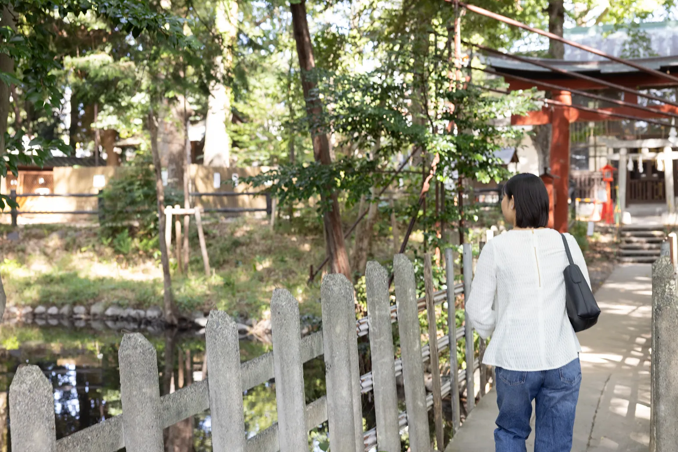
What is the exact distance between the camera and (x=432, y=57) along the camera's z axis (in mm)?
6815

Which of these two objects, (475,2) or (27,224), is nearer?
(475,2)

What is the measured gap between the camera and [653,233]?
1826 centimetres

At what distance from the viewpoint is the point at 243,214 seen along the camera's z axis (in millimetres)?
20800

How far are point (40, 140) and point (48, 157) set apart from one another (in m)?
0.11

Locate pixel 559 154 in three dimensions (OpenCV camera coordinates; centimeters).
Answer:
(362, -117, 1128)

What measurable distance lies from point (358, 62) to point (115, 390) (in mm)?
6737

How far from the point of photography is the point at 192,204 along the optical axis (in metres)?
18.0

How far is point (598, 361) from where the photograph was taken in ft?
22.0

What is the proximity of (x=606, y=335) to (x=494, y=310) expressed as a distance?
17.6 ft

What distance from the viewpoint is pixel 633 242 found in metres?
17.8

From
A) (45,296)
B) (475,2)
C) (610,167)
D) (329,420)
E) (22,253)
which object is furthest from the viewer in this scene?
(610,167)

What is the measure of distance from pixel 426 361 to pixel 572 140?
16964 millimetres

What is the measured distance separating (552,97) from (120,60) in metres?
7.18

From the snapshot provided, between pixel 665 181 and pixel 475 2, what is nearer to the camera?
pixel 475 2

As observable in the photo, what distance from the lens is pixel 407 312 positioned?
13.2 ft

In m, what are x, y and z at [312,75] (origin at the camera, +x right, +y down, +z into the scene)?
(-0.27, -1.58, 7.21)

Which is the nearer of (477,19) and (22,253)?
(477,19)

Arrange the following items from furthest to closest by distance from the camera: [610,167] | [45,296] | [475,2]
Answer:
1. [610,167]
2. [45,296]
3. [475,2]

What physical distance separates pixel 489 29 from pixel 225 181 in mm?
8024

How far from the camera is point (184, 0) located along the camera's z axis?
409 inches

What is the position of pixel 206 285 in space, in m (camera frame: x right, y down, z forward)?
(-2.81, 1.26, 14.64)

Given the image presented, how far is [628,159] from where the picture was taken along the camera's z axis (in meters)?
23.0
